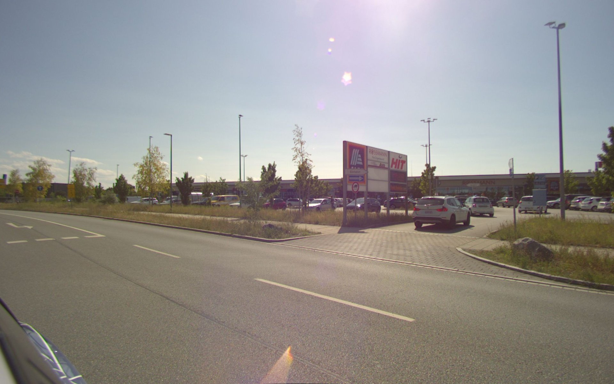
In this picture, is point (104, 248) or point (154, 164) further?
point (154, 164)

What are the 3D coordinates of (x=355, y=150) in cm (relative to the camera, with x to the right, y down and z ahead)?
(315, -232, 1876)

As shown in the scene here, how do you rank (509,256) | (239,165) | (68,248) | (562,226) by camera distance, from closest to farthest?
1. (509,256)
2. (68,248)
3. (562,226)
4. (239,165)

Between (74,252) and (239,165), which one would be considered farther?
(239,165)

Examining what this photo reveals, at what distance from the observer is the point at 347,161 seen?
712 inches

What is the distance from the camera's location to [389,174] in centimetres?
2171

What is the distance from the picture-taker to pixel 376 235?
12986mm

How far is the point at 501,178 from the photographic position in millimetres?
65917

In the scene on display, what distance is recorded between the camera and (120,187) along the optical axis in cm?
5042

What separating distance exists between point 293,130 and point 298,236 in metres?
11.2

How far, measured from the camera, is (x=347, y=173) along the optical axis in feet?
54.4

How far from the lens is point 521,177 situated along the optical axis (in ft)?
212

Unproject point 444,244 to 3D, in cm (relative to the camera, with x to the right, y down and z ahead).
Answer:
(475, 172, 1067)

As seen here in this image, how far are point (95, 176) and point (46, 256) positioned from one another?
4619 centimetres

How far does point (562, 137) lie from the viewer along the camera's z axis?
1686cm

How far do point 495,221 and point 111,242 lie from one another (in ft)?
66.2

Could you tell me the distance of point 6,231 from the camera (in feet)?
45.8

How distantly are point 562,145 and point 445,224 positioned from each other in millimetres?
8503

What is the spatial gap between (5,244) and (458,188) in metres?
77.2

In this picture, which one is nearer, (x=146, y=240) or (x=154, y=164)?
(x=146, y=240)

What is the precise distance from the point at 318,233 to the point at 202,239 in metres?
4.69

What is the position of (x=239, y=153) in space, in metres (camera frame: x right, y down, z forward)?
(-7.00, -4.04, 35.57)

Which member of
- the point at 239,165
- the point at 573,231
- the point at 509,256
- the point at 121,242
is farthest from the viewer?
the point at 239,165
